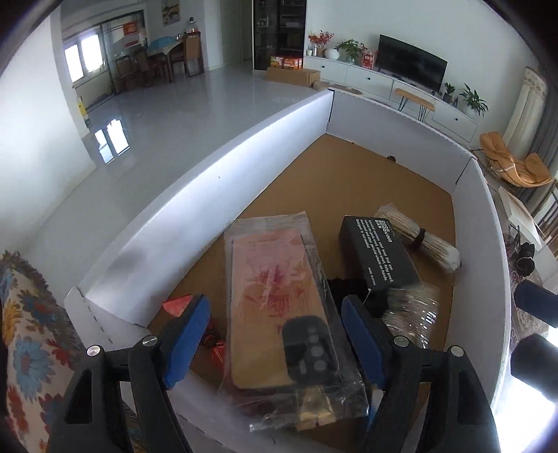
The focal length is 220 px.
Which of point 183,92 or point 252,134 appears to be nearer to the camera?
point 252,134

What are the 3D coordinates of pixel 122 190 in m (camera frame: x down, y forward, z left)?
(-0.363, 1.179, 1.031)

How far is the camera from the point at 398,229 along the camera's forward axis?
246mm

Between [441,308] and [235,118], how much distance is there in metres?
1.944

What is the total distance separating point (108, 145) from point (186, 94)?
1.246 metres

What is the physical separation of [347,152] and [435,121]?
263.5cm

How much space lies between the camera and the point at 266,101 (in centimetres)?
184.8

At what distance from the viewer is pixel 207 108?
1819mm

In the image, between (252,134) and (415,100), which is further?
(415,100)

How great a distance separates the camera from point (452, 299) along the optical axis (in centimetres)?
20.3

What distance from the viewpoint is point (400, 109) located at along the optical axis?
1893mm

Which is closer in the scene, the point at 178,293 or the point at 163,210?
the point at 163,210

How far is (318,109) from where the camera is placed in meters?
0.313

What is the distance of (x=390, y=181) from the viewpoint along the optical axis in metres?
0.319

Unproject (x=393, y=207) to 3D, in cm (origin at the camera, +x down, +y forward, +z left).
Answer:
(-4.8, 25.7, -16.3)

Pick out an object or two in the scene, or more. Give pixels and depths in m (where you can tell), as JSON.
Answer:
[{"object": "floral cloth", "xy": [28, 342]}, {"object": "bagged phone case", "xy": [283, 307]}, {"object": "black carton", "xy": [378, 258], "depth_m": 0.185}, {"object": "white cardboard box", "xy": [195, 195], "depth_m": 0.188}]

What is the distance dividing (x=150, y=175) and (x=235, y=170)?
136.2cm

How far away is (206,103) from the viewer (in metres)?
1.890
